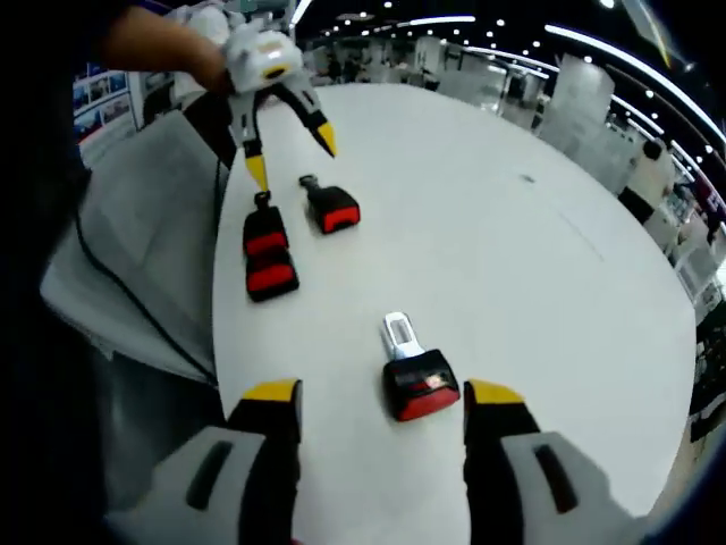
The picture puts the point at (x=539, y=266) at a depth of 0.268 meters.
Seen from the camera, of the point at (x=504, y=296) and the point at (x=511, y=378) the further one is the point at (x=504, y=296).
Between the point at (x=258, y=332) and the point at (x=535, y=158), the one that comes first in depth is the point at (x=258, y=332).
